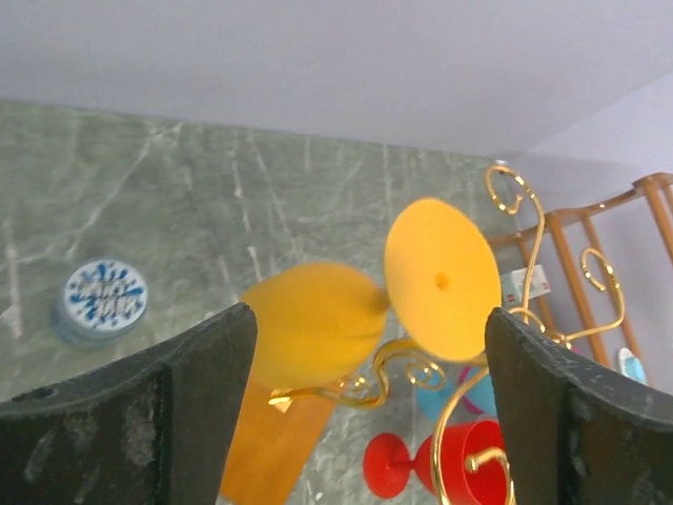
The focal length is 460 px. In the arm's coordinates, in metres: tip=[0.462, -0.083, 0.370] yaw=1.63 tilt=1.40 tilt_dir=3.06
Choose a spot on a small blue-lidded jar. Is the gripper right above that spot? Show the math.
Small blue-lidded jar: pixel (101, 299)
Where the gripper would land: (122, 412)
Gap right in the image ≈ -0.048 m
Gap up in the image ≈ 0.074 m
Image right, in the arm's axes = (cos(yaw), sin(yaw)) = (cos(1.63), sin(1.63)) = (-0.059, 0.998)
Image up, in the arm's axes = (-sin(yaw), cos(yaw)) = (-0.998, -0.059)
Move = gap right · image right + gap up · image up = -0.048 · (-0.059, 0.998) + 0.074 · (-0.998, -0.059) = (-0.071, -0.052) m
Target = tip + move = (0.462, -0.083) + (-0.071, -0.052) = (0.391, -0.135) m
Length of the move = √((-0.071)² + (-0.052)²) = 0.088 m
Lined up (within 0.02 m)? 0.088 ≥ 0.02, so no
